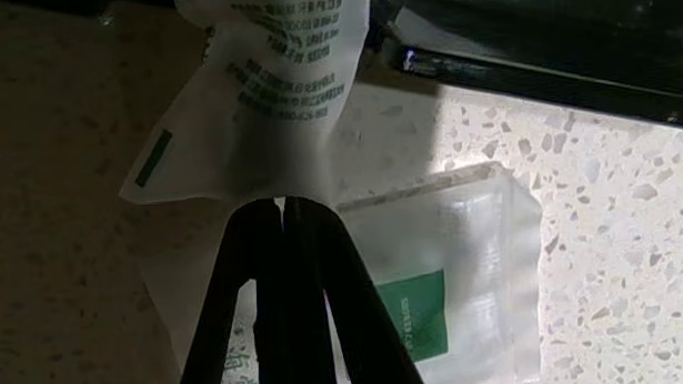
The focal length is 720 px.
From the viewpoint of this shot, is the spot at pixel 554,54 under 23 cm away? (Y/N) Y
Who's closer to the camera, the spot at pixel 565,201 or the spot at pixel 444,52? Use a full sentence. Of the spot at pixel 565,201 and the spot at pixel 444,52, the one in front from the camera's view is the spot at pixel 444,52.
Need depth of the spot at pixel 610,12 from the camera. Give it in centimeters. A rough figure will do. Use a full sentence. Seen from the camera, the spot at pixel 610,12 lies at a depth of 15 cm.
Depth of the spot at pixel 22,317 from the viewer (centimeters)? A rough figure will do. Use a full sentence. The distance from the camera to the spot at pixel 22,317 is 18 cm.
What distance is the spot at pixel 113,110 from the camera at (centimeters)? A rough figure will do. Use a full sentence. The depth of the spot at pixel 113,110 is 16 cm.
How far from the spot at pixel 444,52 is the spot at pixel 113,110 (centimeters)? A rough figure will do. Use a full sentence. Measured in 3D, the distance from the spot at pixel 113,110 to the spot at pixel 444,52 is 9 cm.
